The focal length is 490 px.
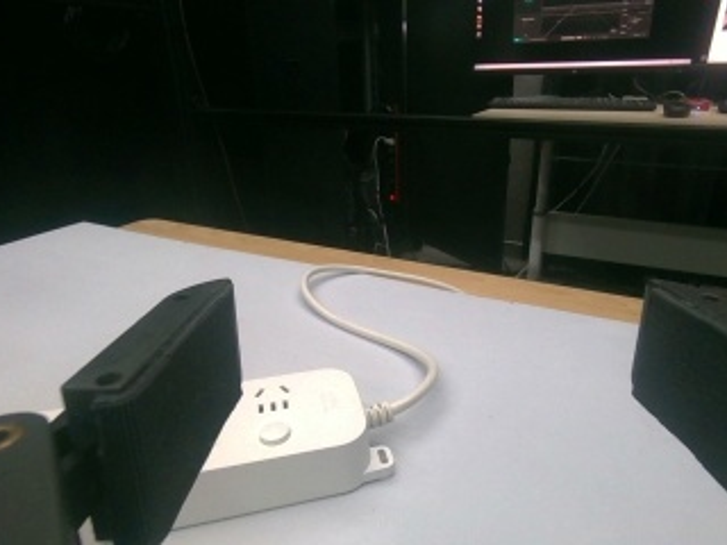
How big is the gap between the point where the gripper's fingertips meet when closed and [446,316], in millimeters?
320

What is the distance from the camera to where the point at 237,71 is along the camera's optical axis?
4.850 ft

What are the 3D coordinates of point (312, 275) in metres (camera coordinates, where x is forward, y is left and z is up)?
(0.481, 0.049, -0.003)

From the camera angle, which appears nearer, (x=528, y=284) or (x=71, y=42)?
(x=528, y=284)

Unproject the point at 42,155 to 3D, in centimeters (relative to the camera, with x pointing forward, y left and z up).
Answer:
(114.3, 73.3, 26.7)

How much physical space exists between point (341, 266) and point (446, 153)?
166.5 centimetres

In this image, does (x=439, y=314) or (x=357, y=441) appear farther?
(x=439, y=314)

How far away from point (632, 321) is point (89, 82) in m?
1.32

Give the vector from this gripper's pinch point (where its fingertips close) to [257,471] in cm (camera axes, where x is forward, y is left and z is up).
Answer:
(11.9, 6.2, -8.4)

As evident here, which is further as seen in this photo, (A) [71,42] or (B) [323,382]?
(A) [71,42]

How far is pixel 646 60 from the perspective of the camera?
1.34 meters

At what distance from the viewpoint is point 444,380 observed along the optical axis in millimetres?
337

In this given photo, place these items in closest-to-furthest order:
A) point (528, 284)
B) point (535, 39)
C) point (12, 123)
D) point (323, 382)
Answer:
point (323, 382), point (528, 284), point (12, 123), point (535, 39)

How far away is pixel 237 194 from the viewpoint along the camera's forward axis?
1640 mm

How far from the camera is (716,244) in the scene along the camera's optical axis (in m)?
1.46

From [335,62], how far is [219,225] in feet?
2.15

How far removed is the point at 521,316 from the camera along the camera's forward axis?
422 millimetres

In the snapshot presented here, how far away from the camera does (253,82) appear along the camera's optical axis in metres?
1.47

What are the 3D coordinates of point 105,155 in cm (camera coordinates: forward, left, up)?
(130.1, 67.0, 30.5)

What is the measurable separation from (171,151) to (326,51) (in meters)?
0.58

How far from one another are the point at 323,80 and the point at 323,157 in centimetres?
25.1

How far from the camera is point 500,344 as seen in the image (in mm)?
380

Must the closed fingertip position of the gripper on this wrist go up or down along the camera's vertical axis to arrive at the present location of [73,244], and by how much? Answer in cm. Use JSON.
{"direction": "up", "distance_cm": 4.4}

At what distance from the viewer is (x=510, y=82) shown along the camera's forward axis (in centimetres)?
159.5

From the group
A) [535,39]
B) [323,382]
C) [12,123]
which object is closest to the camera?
[323,382]

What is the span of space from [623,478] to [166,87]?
1.54 m

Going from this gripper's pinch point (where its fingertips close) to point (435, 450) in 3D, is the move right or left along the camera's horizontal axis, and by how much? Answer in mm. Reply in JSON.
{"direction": "right", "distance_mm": 27}
